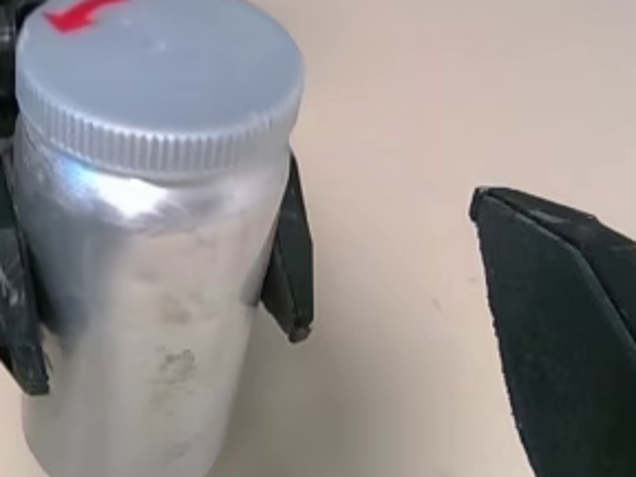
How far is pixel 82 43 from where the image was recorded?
0.462ft

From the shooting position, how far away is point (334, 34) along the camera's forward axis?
1.624ft

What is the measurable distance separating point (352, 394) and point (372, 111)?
0.170m

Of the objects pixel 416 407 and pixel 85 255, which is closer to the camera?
pixel 85 255

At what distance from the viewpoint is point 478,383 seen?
0.338 metres

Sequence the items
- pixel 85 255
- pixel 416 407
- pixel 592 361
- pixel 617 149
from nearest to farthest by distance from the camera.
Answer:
pixel 592 361, pixel 85 255, pixel 416 407, pixel 617 149

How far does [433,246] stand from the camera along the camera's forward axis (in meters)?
0.384

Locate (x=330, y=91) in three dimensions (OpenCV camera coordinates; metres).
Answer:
(0.006, -0.076, 0.454)

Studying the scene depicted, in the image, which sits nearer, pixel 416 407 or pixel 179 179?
pixel 179 179

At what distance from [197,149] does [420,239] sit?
26.3cm

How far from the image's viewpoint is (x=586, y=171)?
43.3cm

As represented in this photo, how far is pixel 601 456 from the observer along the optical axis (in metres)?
0.096

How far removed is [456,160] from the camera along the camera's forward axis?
1.403 ft

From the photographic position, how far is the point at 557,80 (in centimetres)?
48.6

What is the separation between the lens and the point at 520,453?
31.9 cm

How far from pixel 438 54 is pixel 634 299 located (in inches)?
16.03

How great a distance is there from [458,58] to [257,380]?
0.811ft

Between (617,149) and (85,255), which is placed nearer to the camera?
(85,255)

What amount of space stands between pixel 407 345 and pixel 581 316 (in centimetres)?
24.3

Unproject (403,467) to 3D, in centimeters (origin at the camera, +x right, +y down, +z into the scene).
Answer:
(2.7, 7.6, 30.8)

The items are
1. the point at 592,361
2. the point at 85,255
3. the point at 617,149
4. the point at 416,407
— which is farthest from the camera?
the point at 617,149

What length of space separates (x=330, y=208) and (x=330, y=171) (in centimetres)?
2.5

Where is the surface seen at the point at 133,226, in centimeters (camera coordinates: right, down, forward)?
(-3.0, -0.2, 14.0)
